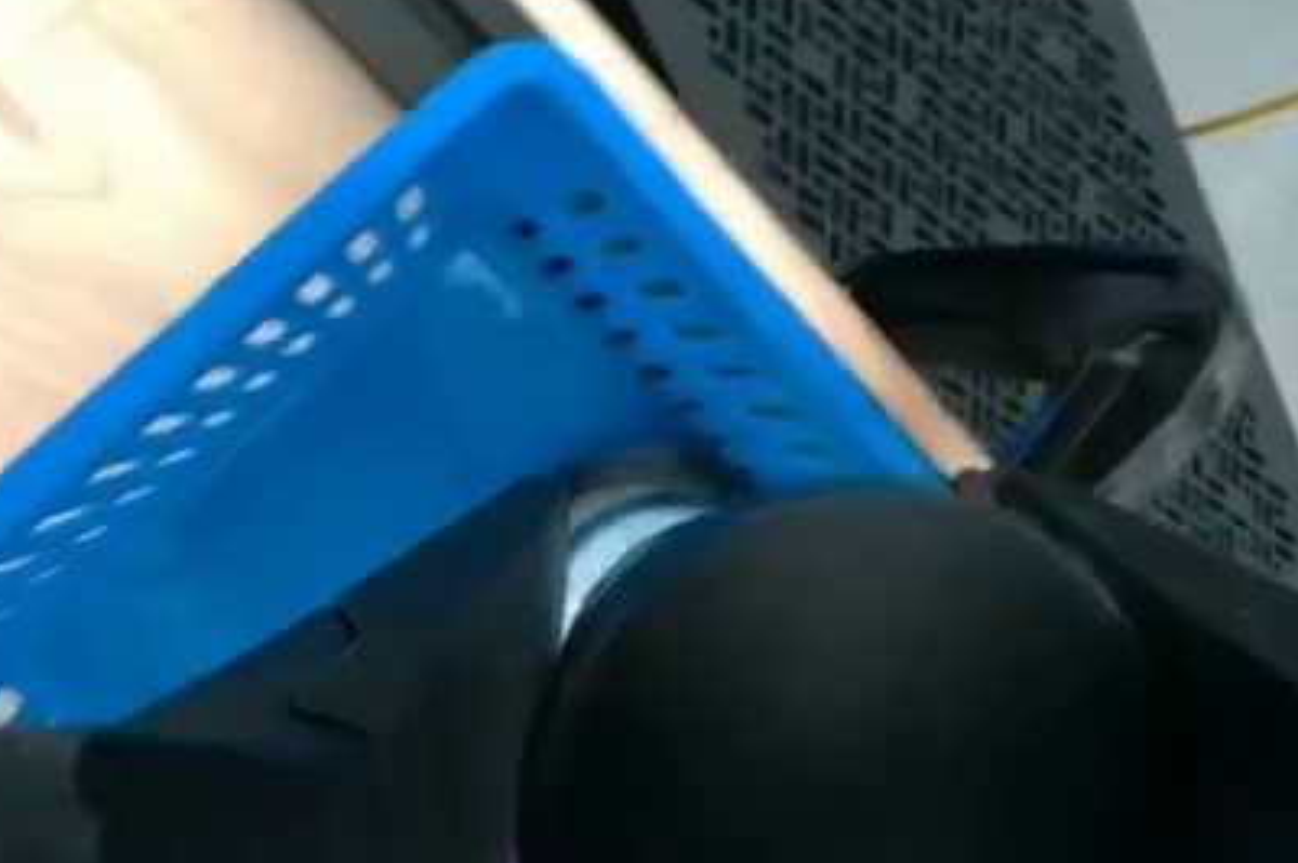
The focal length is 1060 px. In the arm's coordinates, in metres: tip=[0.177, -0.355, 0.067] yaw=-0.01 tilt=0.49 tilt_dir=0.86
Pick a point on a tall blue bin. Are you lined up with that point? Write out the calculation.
Tall blue bin: at (501, 316)
Spot straight below the gripper: (784, 515)
Gap right in the image ~ -0.019 m
Gap up in the image ~ 0.023 m
Image right, in the arm's axes = (cos(yaw), sin(yaw)) = (cos(-0.01), sin(-0.01)) = (1.000, -0.010)
Image up, in the arm's axes = (-sin(yaw), cos(yaw)) = (0.010, 1.000)
Move = gap right * image right + gap up * image up = -0.019 * (1.000, -0.010) + 0.023 * (0.010, 1.000) = (-0.019, 0.023) m
Target = tip + move = (0.177, -0.355) + (-0.019, 0.023) = (0.158, -0.332) m
Length of the move = sqrt((-0.019)**2 + 0.023**2) = 0.030 m
Lined up (within 0.02 m)? 0.030 >= 0.02, so no
